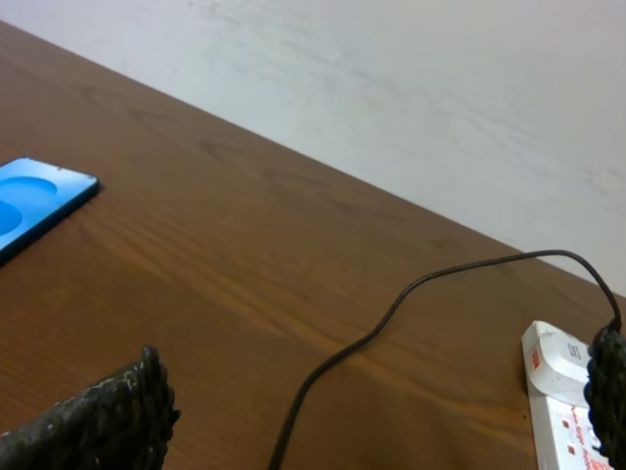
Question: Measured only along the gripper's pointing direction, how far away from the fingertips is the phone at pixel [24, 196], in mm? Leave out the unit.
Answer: 252

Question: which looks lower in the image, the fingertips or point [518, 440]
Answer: point [518, 440]

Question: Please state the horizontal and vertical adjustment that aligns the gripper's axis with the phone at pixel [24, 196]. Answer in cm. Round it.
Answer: left 29, down 4

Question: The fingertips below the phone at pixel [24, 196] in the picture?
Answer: yes

